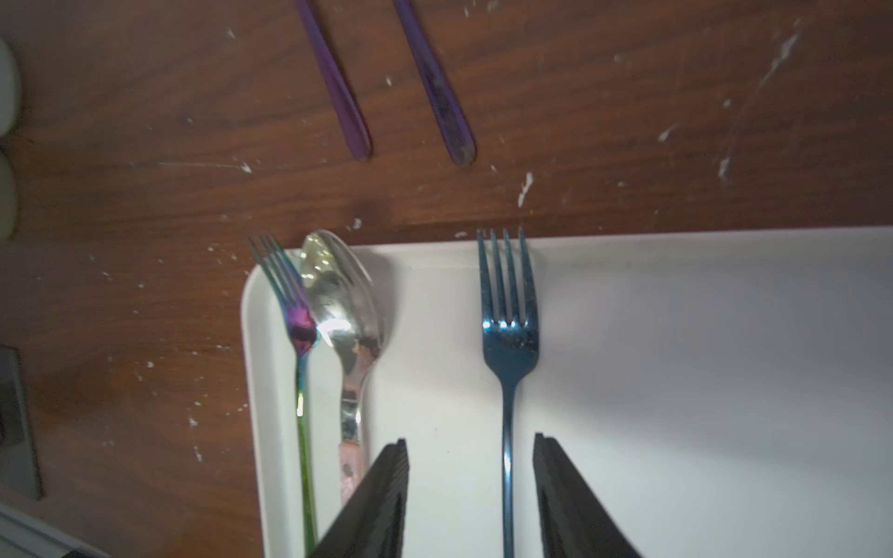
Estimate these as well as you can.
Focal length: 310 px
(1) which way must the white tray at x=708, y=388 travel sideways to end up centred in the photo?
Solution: Left.
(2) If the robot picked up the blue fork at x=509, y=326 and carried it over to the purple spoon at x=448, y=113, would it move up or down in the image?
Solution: Up.
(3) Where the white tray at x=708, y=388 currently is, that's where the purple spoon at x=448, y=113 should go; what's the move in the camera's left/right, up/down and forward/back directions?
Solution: 92mm to the right, then 100mm down, then 20mm back.
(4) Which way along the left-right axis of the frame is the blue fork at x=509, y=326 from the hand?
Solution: Right.
